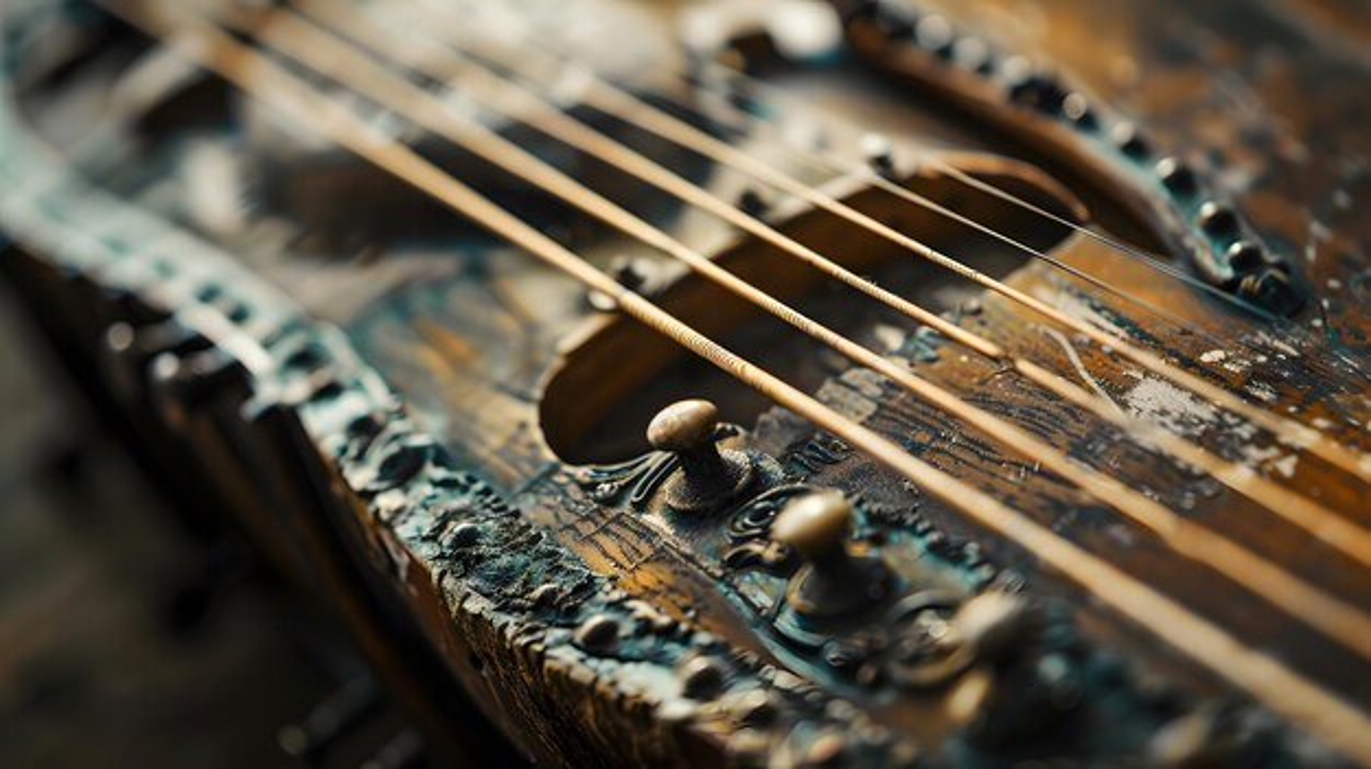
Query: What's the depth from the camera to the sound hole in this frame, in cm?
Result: Close to 35.0 cm.
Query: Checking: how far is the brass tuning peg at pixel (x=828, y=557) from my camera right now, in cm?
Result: 27.3 cm, roughly.
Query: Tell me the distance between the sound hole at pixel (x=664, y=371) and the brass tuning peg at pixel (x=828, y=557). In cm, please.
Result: The distance is about 8.4 cm.
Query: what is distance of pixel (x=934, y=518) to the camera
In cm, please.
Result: Looks like 28.4 cm.
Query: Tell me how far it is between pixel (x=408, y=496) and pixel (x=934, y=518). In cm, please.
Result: Best guess: 8.3 cm.
